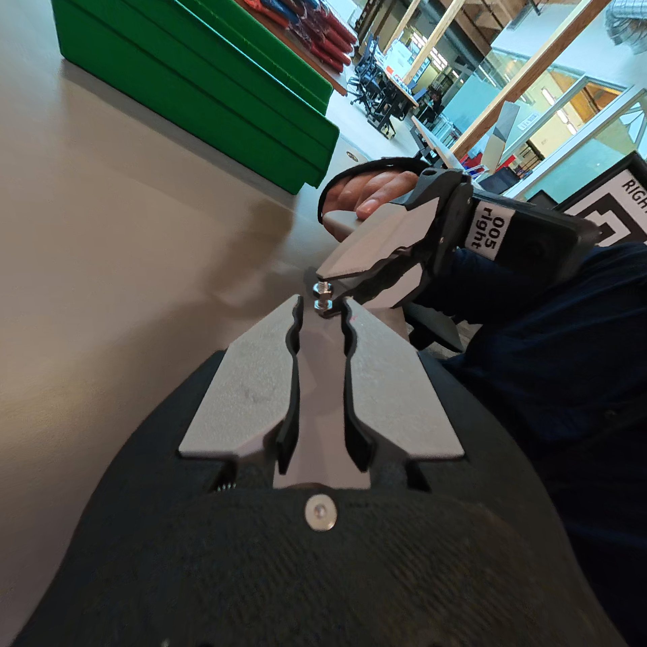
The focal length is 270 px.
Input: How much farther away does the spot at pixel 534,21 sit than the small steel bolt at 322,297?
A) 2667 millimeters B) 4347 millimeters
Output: B) 4347 millimeters
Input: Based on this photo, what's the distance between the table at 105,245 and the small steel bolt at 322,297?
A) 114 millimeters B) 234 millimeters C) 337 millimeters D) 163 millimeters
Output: D) 163 millimeters
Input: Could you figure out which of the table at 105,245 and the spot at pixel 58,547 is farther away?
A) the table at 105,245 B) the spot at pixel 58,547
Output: A) the table at 105,245
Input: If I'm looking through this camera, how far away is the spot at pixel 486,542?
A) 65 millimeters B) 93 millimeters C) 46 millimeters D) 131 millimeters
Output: C) 46 millimeters
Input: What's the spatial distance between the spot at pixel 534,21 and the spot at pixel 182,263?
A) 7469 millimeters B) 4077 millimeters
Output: A) 7469 millimeters
